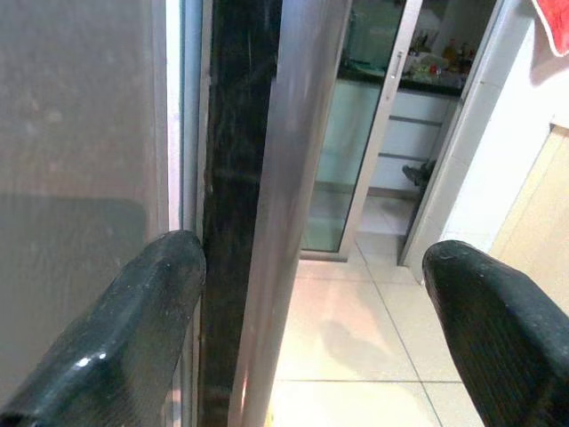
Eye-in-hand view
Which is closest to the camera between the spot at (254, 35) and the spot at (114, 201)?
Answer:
The spot at (254, 35).
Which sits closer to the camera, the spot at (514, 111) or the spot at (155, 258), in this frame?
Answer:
The spot at (155, 258).
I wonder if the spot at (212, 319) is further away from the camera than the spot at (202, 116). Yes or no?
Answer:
Yes.
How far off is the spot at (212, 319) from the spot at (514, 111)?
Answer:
Approx. 49in.
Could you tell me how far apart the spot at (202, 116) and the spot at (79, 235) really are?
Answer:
Approx. 2in.
